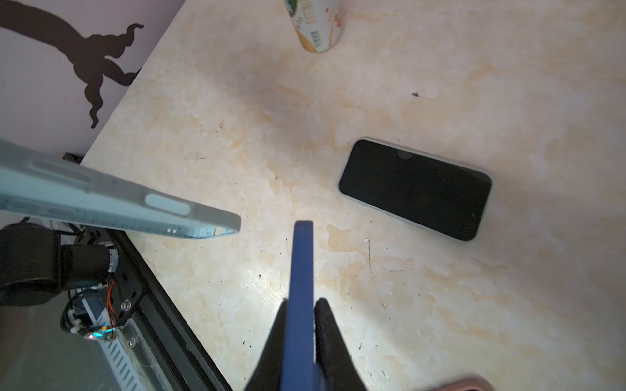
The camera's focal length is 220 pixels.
To put the phone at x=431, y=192 dead centre, is aiming the camera a bit more to the right the correct fix? yes
Would panning the wrist camera slightly left bring the phone nearer the image centre? no
